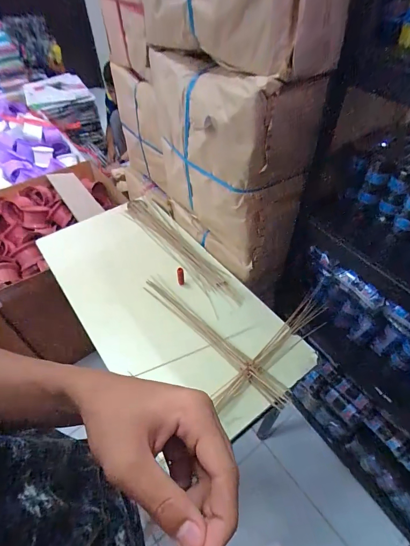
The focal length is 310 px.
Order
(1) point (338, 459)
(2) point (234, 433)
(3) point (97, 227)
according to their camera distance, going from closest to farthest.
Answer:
(2) point (234, 433)
(3) point (97, 227)
(1) point (338, 459)

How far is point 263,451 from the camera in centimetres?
129.8

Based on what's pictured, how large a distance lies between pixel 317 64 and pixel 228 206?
297mm

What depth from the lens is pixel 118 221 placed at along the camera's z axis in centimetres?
102.1

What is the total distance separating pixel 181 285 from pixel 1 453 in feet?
2.046

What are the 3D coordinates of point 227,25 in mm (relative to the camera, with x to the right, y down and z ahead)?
(36, -405, 507)

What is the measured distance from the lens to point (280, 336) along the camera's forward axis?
72.2 cm

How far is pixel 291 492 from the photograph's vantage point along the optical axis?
3.976ft

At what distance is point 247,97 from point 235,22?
0.356 feet

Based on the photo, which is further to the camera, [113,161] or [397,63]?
[113,161]

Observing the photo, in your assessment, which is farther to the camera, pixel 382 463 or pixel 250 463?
pixel 250 463

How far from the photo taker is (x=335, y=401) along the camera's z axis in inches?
40.11

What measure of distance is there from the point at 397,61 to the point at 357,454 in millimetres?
1189

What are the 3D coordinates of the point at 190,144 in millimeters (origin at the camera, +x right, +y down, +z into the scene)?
(-32, -292, 704)

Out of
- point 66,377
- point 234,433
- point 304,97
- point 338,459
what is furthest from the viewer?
point 338,459

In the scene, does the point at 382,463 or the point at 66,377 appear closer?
the point at 66,377

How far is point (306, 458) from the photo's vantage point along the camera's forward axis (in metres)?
1.240

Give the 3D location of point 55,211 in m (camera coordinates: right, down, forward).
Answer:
(-0.632, -0.262, 1.312)

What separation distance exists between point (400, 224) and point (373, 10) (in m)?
0.413

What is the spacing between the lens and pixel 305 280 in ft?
2.995

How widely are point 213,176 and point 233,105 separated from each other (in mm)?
179

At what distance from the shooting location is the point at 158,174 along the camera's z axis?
110.4cm

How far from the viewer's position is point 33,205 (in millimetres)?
1348
